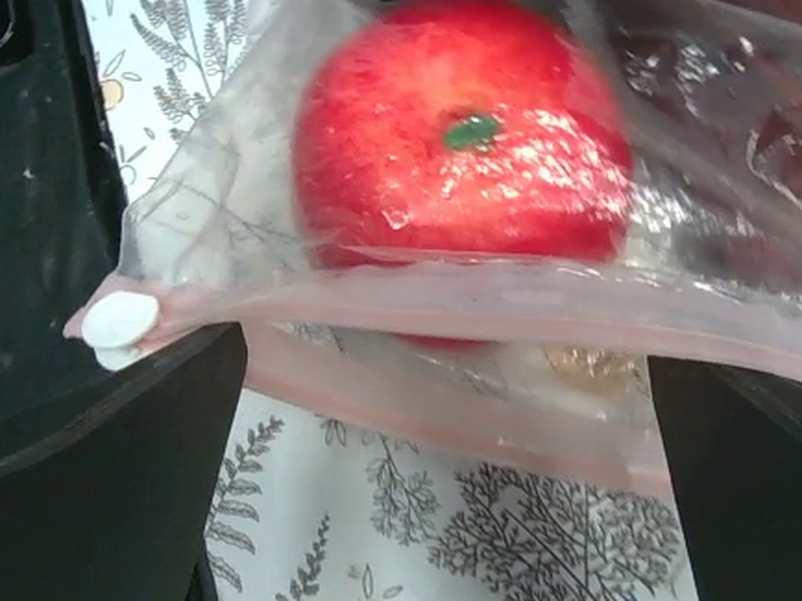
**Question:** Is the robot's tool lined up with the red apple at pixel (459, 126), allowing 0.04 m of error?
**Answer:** Yes.

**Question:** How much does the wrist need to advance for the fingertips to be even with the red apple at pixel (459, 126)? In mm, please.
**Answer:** Approximately 31 mm.

